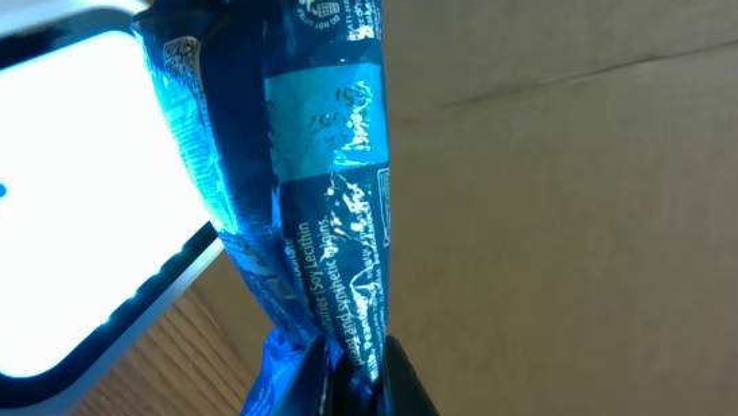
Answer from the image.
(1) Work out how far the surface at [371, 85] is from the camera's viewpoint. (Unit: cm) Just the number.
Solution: 6.7
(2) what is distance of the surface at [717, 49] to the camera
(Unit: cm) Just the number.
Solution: 17.6
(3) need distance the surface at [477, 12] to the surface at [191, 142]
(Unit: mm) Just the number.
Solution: 139
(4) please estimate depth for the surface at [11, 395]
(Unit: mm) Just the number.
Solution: 91
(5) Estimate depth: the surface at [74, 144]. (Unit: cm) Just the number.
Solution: 10.3
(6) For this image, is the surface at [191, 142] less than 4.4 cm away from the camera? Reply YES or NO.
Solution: NO
